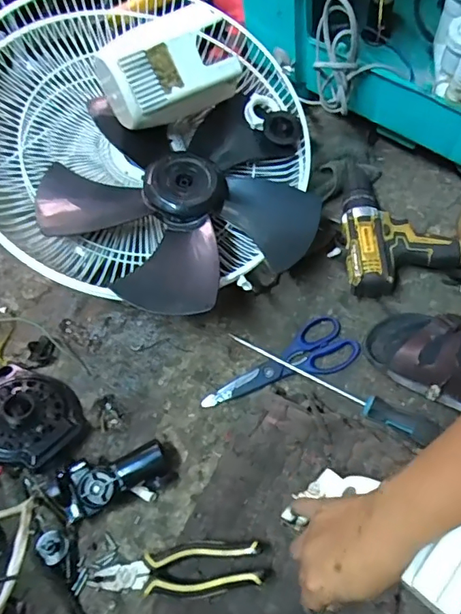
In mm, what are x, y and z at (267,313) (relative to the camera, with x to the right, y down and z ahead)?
(53, 9, 671)

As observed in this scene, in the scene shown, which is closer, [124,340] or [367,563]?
[367,563]

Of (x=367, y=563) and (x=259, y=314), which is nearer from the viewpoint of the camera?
(x=367, y=563)

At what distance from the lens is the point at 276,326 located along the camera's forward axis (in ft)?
2.179

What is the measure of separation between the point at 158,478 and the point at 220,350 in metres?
0.175

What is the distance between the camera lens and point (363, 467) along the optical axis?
22.53 inches

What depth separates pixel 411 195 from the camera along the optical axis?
0.714 metres

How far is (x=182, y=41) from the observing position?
1.854ft

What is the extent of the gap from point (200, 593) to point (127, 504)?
136 mm

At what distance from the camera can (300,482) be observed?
567mm

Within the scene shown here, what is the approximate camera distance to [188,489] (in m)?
0.604

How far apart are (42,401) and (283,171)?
426mm

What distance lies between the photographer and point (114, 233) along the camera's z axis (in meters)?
0.631

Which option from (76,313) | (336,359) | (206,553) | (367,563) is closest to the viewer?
(367,563)

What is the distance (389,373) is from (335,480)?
16.7cm

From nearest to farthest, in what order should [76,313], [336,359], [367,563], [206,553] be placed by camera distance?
[367,563]
[206,553]
[336,359]
[76,313]

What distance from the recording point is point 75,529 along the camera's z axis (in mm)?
603

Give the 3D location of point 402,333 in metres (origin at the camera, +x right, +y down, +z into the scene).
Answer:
(0.217, 0.034, 0.605)

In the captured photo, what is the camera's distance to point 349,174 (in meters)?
0.692

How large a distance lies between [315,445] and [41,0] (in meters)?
0.632

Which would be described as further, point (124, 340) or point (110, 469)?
point (124, 340)

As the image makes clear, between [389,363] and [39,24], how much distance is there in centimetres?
60.9

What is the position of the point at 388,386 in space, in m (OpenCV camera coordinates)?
(0.203, 0.103, 0.618)
